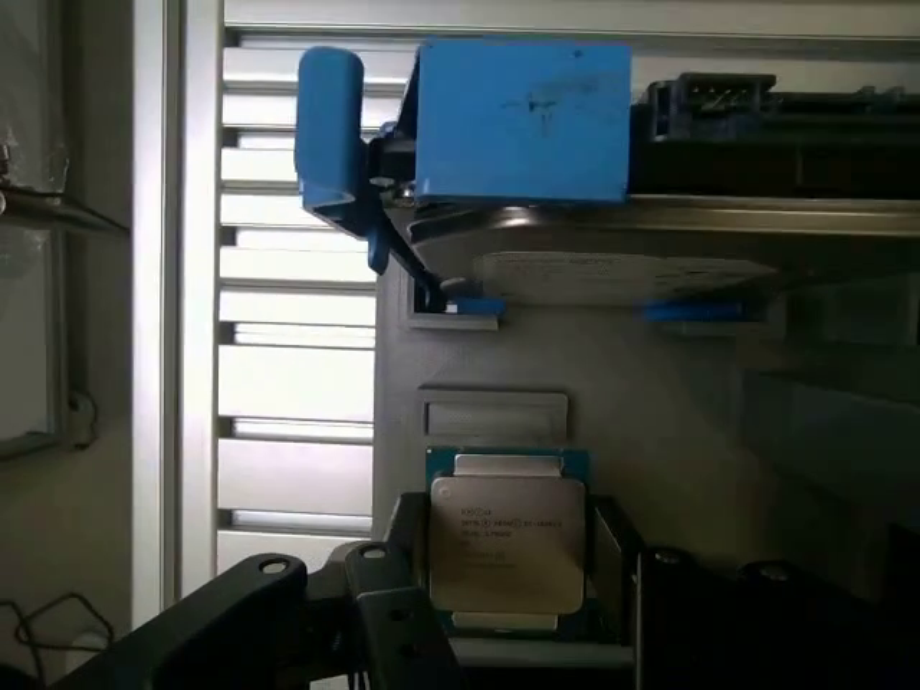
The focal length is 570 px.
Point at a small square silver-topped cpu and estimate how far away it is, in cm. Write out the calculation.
Pixel: (506, 535)
Edges: (504, 613), (508, 459)
Size in the image = sqrt((508 - 504)^2 + (613 - 459)^2) = 154 px
Real size: about 3.8 cm
Depth = focal length * real size / size in the image = 570 * 3.8 / 154 = 14.1 cm
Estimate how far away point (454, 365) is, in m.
0.224
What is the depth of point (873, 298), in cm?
20.1
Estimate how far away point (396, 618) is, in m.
0.082
